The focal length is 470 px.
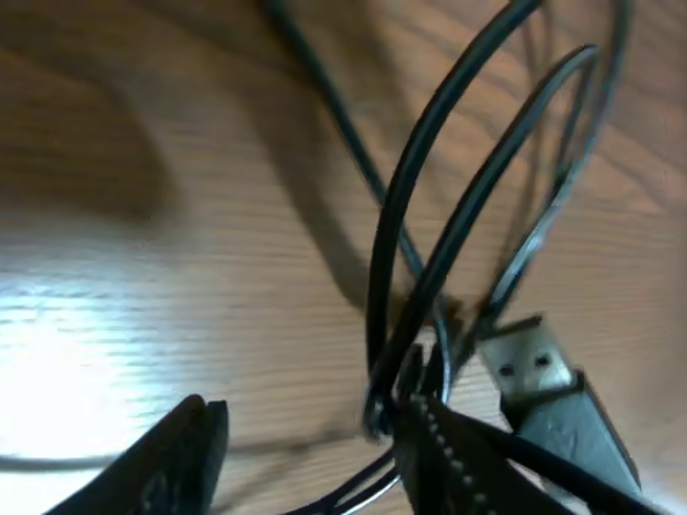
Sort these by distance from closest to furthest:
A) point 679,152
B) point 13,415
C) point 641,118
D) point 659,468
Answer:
point 13,415 < point 641,118 < point 679,152 < point 659,468

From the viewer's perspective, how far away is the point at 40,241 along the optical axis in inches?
4.11

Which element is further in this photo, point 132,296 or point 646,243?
point 646,243

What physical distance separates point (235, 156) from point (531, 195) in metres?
0.132

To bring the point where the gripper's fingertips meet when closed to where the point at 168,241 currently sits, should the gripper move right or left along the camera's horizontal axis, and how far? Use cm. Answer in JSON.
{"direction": "left", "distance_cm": 4.0}

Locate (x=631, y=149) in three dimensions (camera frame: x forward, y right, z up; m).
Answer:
(0.231, 0.138, 0.052)

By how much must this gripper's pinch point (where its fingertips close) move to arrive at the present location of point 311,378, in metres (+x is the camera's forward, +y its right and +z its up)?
(0.072, -0.004, -0.010)

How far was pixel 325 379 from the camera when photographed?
171mm

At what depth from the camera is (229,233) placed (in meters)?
0.131

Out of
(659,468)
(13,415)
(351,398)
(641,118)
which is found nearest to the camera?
(13,415)

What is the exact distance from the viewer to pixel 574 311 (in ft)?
0.837

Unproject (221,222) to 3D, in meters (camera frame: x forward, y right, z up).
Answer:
(0.128, -0.034, 0.010)

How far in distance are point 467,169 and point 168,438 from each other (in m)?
0.140

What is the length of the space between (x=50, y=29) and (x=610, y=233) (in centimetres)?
25.4

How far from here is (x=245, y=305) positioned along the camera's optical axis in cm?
14.1

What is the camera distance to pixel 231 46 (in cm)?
11.4

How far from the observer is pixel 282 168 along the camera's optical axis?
5.22 inches

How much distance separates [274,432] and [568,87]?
0.575 ft

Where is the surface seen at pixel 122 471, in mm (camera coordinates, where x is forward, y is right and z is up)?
(61, -30, -29)

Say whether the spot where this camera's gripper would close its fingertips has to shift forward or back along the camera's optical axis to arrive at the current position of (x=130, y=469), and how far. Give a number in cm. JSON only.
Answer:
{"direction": "back", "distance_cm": 3.4}

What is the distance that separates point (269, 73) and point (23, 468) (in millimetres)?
126

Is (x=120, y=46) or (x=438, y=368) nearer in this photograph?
(x=120, y=46)

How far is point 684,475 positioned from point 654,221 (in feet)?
1.270

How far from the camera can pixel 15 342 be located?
0.356ft

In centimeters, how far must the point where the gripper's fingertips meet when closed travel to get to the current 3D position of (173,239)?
6.1

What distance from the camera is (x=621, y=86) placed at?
0.686 ft

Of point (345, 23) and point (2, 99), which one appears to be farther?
point (345, 23)
